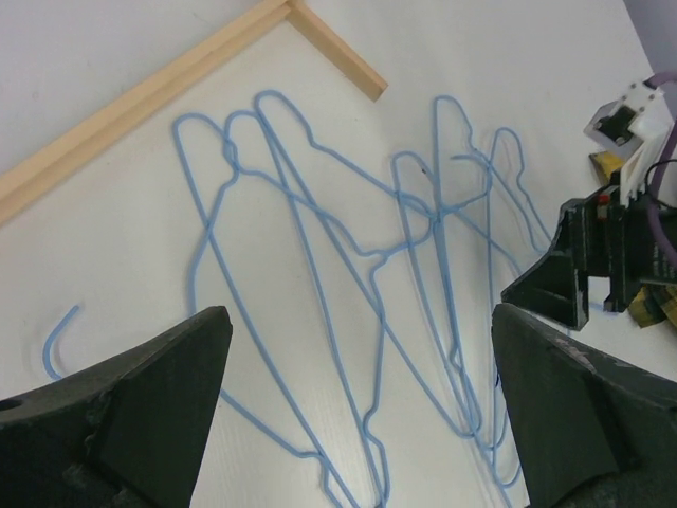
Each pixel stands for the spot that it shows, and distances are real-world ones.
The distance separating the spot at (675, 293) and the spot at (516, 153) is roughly 26.8cm.
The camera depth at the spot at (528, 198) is 54.4cm.
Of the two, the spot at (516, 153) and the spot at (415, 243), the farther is the spot at (516, 153).
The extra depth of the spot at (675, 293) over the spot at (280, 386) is 15.7cm.
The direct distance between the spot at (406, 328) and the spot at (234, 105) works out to 27.5cm.
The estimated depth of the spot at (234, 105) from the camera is 45.1cm.
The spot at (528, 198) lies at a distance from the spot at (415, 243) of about 17.5cm.
